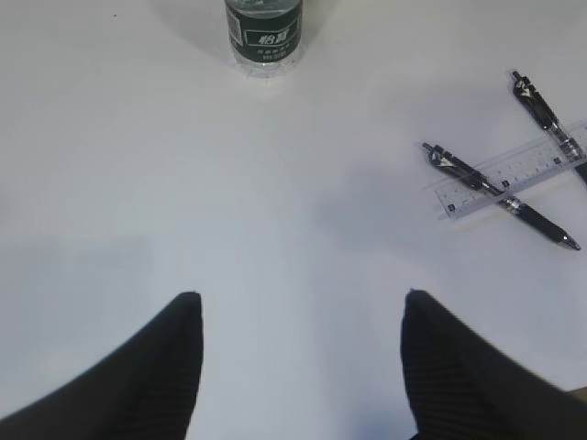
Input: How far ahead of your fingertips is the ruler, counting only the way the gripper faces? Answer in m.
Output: 0.269 m.
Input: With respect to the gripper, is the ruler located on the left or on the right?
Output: Right.
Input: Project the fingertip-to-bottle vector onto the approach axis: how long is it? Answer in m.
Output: 0.254 m.
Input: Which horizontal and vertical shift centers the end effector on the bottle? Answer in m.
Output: 0.025 m left, then 0.072 m up.
